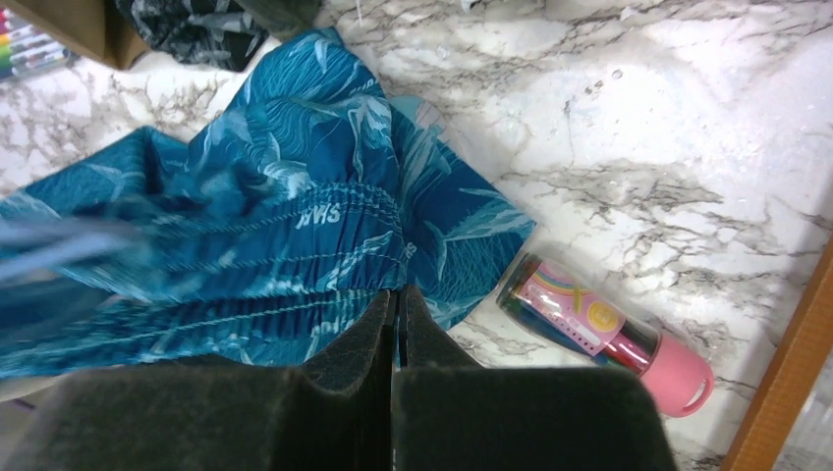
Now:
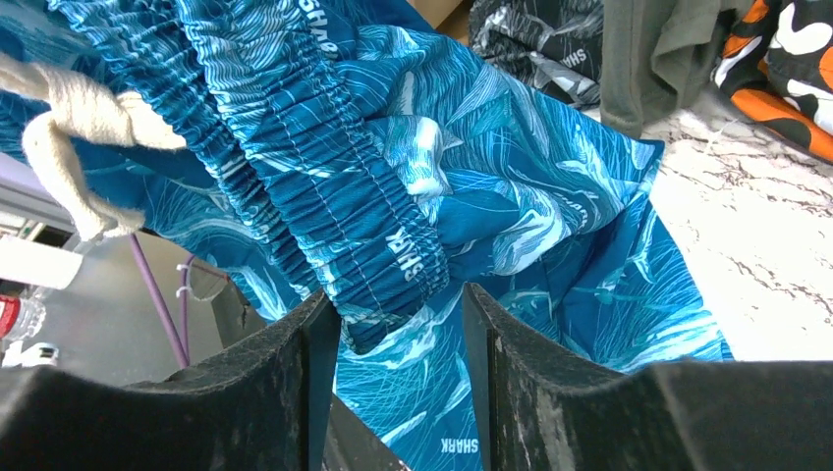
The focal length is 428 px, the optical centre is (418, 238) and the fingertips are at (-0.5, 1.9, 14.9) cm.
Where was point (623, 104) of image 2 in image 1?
[273, 21]
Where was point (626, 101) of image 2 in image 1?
[272, 18]
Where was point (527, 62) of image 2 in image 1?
[194, 27]
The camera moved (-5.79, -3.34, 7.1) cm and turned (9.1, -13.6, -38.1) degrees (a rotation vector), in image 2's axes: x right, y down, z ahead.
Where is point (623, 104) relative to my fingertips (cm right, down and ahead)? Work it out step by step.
Same point in image 1: (273, 21)
Lens distortion: small
Without the rotation = (273, 21) rotated by (-9.1, 13.6, 38.1) degrees = (507, 91)
Shift in x = 507 - 623 = -116 px
Pixels from centre = 507 - 418 = 89 px
Depth = (focal length * move right - pixels from centre * move ahead) / shift = (428 * (-5.79) - 89 * 7.1) / (-116) = (-2478.12 - 631.9) / (-116) = -3110.02 / (-116) = 26.8 cm
Right of the camera ~ 13.0 cm
Down from the camera ~ -8.5 cm
From the fingertips = (right, down, depth) - fingertips = (13.0, -8.5, 26.8) - (-0.5, 1.9, 14.9) = (13.5, -10.4, 11.9) cm
Is that point where the fingertips would close? no
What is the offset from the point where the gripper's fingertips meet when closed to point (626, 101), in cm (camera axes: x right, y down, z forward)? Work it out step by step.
Same point in image 1: (272, 18)
Lens distortion: small
Without the rotation = (272, 18) rotated by (-9.1, 13.6, 38.1) degrees = (508, 89)
Shift in x = 508 - 626 = -118 px
Pixels from centre = 508 - 418 = 90 px
Depth = (focal length * move right - pixels from centre * move ahead) / shift = (428 * (-5.79) - 90 * 7.1) / (-118) = (-2478.12 - 639) / (-118) = -3117.12 / (-118) = 26.4 cm
Right of the camera = (x - centre x) * depth / focal length = (626 - 418) * 26.4 / 428 = 12.8 cm
Down from the camera = (y - centre y) * depth / focal length = (101 - 238) * 26.4 / 428 = -8.5 cm
From the fingertips = (right, down, depth) - fingertips = (12.8, -8.5, 26.4) - (-0.5, 1.9, 14.9) = (13.3, -10.4, 11.5) cm
Is that point where the fingertips would close? no
